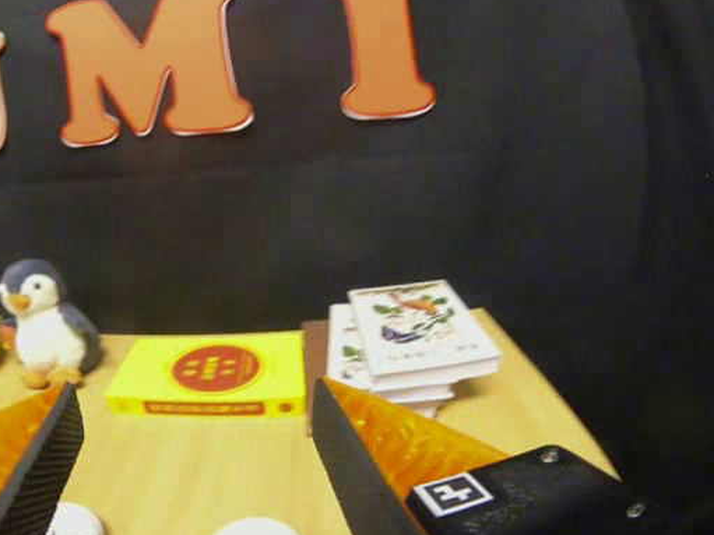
**Depth estimate for the flat yellow storage box at (210, 375), please. Give it in cm.**
Estimated at 56.0 cm.

**What's the range from the camera to the wooden table at (179, 490)? Give it in cm.**
40.2 cm.

**How far into the scene is the surface at (118, 120), counting from the camera? Give it in cm.**
68.1 cm.

